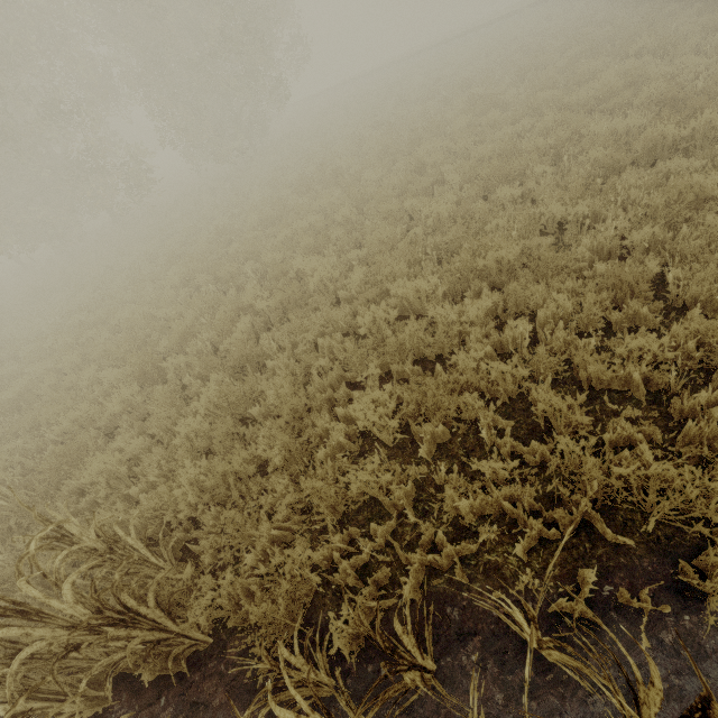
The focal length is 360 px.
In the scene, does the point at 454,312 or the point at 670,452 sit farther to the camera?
the point at 454,312

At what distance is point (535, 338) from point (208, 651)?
16.4ft

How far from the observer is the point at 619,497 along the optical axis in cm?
288

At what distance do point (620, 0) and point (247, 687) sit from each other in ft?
95.8

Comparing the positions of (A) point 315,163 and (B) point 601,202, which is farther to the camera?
(A) point 315,163

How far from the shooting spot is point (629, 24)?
1328 centimetres

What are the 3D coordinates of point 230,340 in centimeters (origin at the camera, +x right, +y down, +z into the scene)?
(-246, -36, 689)

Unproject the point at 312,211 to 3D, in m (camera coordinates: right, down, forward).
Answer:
(-1.41, -4.48, 10.91)

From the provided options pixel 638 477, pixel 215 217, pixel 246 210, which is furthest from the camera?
pixel 215 217

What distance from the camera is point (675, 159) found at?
18.6 feet

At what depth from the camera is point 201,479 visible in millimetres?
4371

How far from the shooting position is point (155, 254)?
1394cm

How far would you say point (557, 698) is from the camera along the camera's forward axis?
2432mm

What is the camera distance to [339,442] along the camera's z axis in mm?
4363

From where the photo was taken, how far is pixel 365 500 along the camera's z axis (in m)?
3.91

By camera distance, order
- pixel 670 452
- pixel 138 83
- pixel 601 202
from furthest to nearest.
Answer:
pixel 138 83
pixel 601 202
pixel 670 452

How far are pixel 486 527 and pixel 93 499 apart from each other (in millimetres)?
5406

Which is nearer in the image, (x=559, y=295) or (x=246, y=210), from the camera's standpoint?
(x=559, y=295)

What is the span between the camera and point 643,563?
2.73m

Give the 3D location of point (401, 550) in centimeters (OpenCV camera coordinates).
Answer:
(40, 182, 341)

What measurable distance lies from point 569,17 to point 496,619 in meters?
29.1

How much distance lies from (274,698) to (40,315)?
17274 mm

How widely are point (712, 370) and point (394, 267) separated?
4.31m
